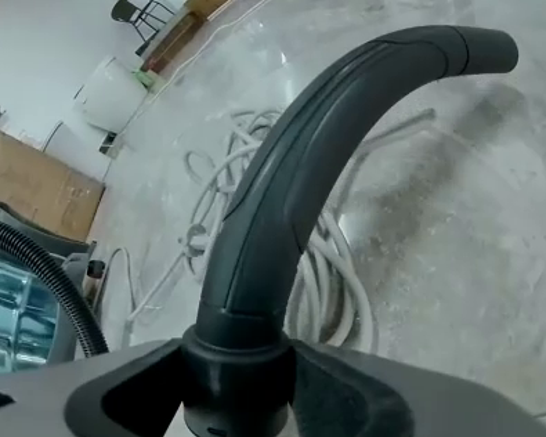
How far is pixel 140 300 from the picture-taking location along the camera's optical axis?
0.844ft

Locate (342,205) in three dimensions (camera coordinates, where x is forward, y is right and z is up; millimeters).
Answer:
(157, 52, 10)

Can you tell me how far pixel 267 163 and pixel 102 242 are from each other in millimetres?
662

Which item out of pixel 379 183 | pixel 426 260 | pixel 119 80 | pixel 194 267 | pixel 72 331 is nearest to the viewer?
pixel 426 260

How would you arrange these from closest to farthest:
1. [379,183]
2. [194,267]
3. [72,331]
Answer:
[379,183]
[194,267]
[72,331]

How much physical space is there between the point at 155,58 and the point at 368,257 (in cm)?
250.6

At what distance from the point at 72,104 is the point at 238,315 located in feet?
7.971

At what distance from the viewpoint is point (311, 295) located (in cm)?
13.3

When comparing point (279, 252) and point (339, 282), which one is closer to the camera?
point (279, 252)

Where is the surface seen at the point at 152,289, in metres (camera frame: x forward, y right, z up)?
(0.215, -0.143, -0.085)

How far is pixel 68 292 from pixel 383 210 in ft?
1.195

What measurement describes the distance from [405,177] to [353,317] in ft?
0.329

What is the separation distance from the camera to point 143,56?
199.2cm

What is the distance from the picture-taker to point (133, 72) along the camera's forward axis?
4.456 ft

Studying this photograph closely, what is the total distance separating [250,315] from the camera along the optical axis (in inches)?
3.04

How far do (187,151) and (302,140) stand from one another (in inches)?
13.20

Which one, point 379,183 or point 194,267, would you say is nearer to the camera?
point 379,183

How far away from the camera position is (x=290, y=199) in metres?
0.083

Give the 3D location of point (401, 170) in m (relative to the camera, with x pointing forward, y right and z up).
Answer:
(0.142, 0.092, 0.035)

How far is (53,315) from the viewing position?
0.240 metres

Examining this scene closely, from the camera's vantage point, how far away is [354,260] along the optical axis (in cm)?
13.5

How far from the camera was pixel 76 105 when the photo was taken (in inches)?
47.10

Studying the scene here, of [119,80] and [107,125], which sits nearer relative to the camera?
[119,80]
